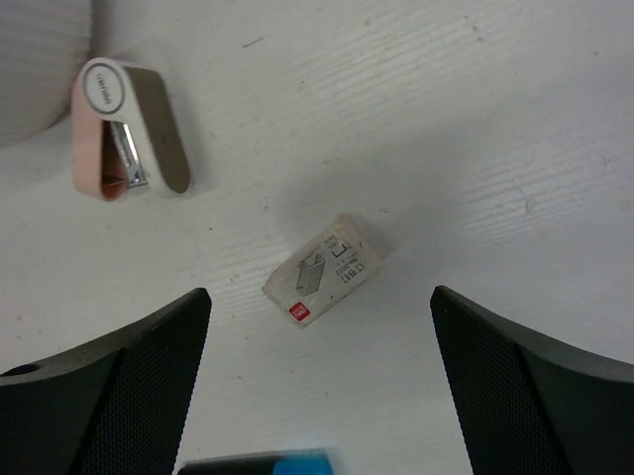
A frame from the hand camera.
In gripper-forward terms, how far away is the ribbed white organiser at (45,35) from the tips in centimetres? A rough figure will do.

7 cm.

In gripper-forward terms, how far away is the small pale eraser from the tips in centimetres? A rough figure will do.

3 cm.

Is the gripper lined up with the small pale eraser to within 3.5 cm?

Yes.

Which direction, left or right, aligns the end effector with the ribbed white organiser?

Left.

